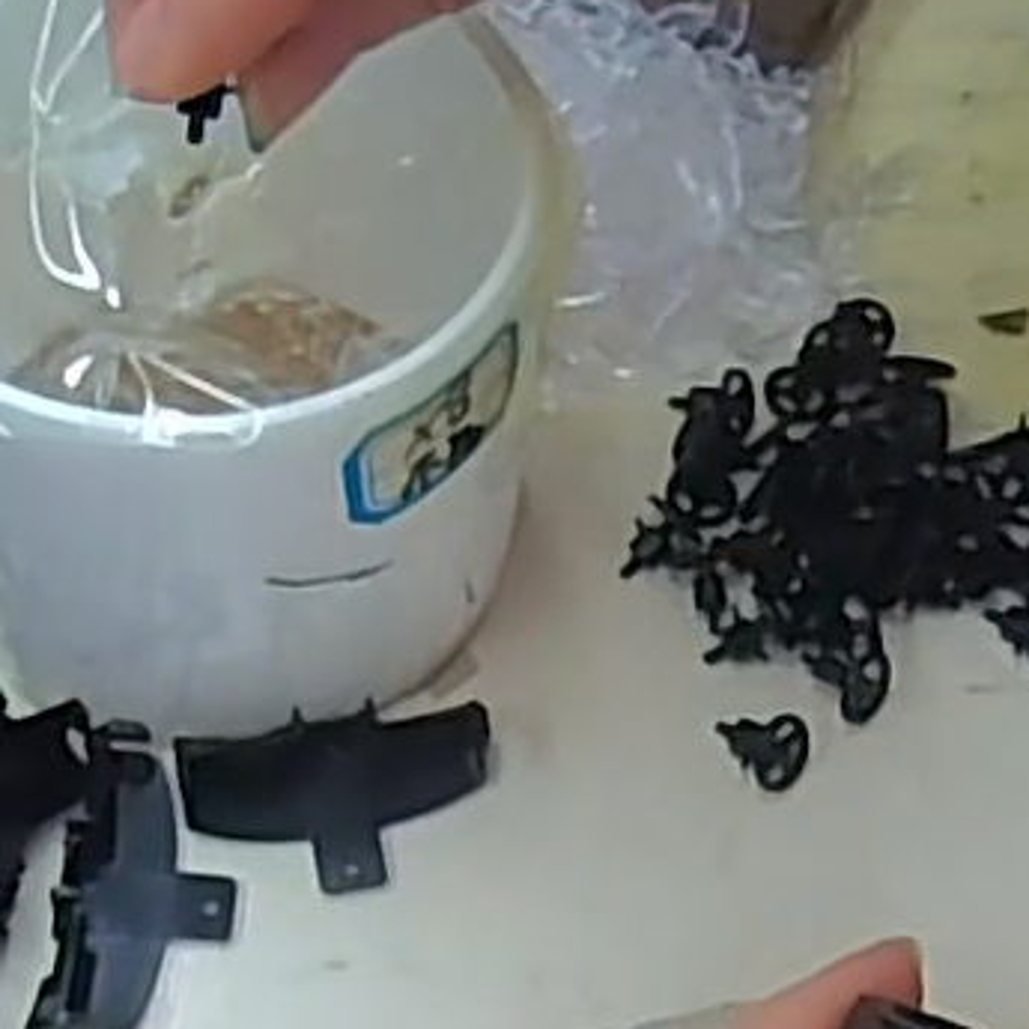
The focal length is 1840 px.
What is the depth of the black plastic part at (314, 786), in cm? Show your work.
Edge pixels: (182, 816), (490, 774)
True size ≈ 4.1 cm
Apparent size = √((490 - 182)² + (816 - 774)²) = 311 px
Distance from the camera = focal length × true size / apparent size = 1840 × 4.1 / 311 = 24.3 cm
